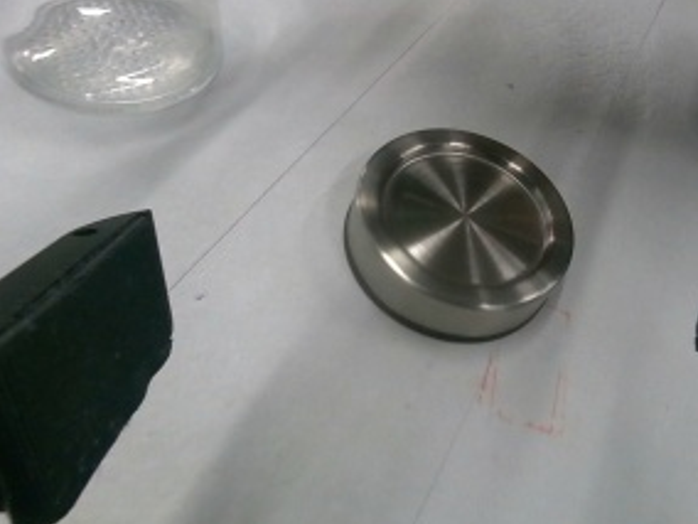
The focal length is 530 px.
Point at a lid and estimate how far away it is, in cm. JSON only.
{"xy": [458, 232], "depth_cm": 16.3}
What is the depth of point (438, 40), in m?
0.243
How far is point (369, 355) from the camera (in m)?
0.155
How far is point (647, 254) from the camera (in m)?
0.200
